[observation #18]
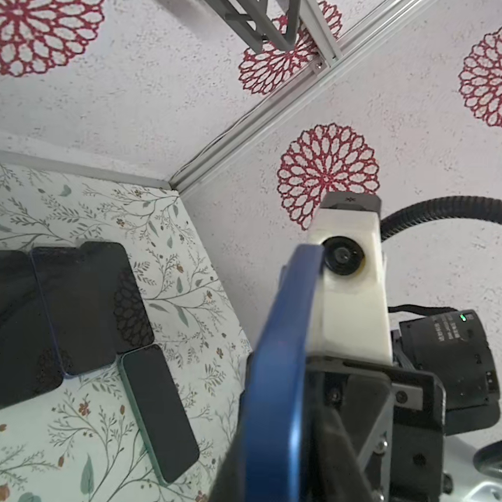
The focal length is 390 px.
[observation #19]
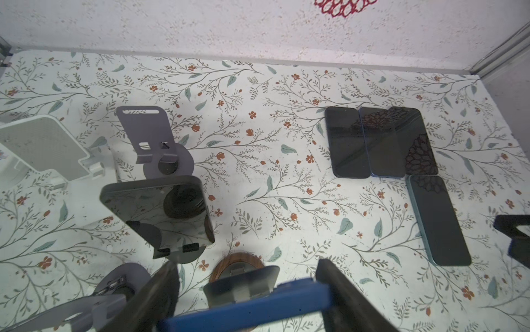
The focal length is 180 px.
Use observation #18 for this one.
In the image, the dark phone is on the left.
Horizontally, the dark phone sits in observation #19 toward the right.
